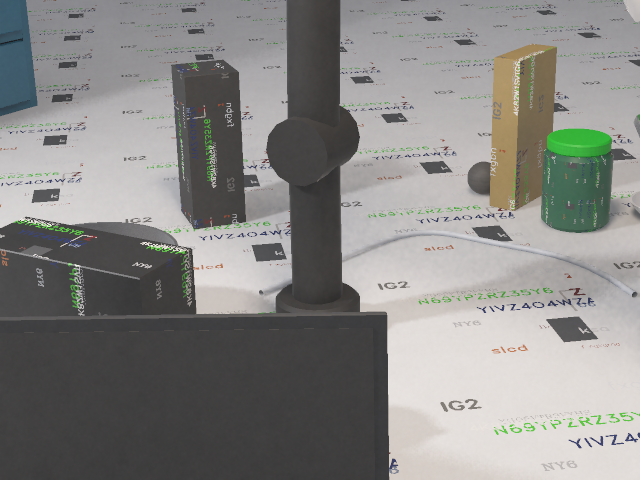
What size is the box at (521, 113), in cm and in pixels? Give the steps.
True span ≈ 20.3 cm
Opposite edges: (517, 208), (525, 46)
Span in pixels = √((525 - 517)² + (208 - 46)²) = 162 px
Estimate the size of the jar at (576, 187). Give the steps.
True span ≈ 12.4 cm
Opposite edges: (573, 232), (580, 129)
Span in pixels = √((580 - 573)² + (232 - 129)²) = 103 px
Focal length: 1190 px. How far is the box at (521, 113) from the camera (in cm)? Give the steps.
Distance = focal length · true span / span in pixels = 1190 · 20.3 / 162 = 149.1 cm
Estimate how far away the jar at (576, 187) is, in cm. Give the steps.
Distance = focal length · true span / span in pixels = 1190 · 12.4 / 103 = 143.3 cm
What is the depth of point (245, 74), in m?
2.22
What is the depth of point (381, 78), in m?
2.17
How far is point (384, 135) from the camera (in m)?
1.82
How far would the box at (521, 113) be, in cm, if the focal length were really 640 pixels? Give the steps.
Distance = focal length · true span / span in pixels = 640 · 20.3 / 162 = 80.2 cm
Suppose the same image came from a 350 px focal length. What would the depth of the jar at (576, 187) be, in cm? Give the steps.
Distance = focal length · true span / span in pixels = 350 · 12.4 / 103 = 42.1 cm
